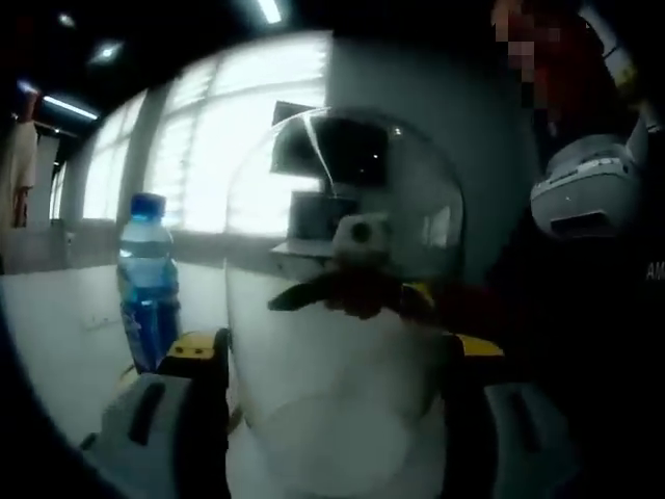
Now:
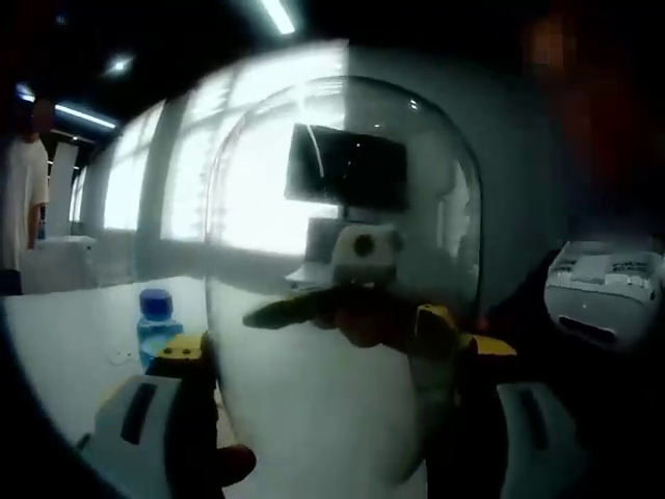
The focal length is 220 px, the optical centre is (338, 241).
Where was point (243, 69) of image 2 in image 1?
[226, 58]
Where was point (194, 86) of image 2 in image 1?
[177, 75]
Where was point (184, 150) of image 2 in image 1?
[165, 138]
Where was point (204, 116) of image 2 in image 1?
[185, 104]
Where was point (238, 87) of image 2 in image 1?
[220, 75]
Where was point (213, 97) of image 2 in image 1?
[195, 85]
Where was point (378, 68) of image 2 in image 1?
[360, 56]
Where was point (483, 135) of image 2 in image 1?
[461, 119]
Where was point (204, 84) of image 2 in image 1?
[187, 73]
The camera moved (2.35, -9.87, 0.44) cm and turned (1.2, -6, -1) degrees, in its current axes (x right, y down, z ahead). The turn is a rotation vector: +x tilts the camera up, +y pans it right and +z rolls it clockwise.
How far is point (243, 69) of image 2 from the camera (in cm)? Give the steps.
Match in image 1: (226, 58)
Lens distortion: too large to triangulate
Depth ≈ 160.0 cm
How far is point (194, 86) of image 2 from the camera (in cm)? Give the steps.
Match in image 1: (177, 75)
Lens distortion: too large to triangulate
Depth ≈ 178.0 cm
